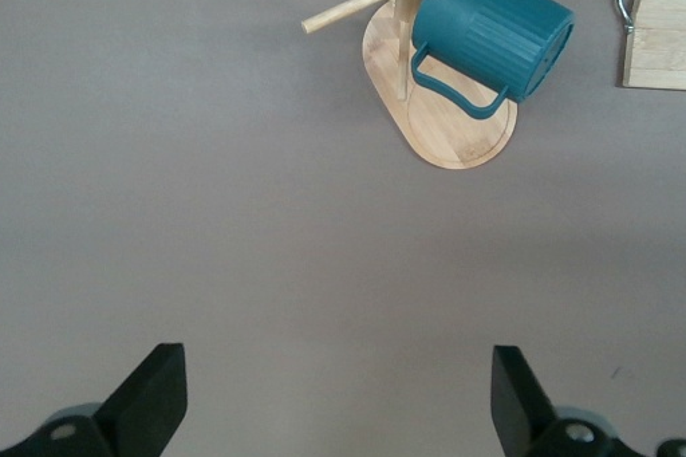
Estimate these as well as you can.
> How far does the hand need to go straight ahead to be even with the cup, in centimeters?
21.9 centimetres
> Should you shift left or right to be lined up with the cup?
right
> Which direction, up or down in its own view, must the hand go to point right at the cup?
up
